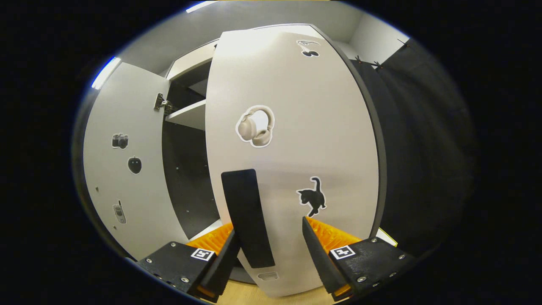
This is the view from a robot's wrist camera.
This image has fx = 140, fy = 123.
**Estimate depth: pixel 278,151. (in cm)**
Estimated at 17.7 cm.

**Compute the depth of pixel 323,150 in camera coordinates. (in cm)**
Roughly 17.6 cm.

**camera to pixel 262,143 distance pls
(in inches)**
That's 7.0 in.

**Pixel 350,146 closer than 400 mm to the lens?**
yes

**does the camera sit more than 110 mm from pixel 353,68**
yes

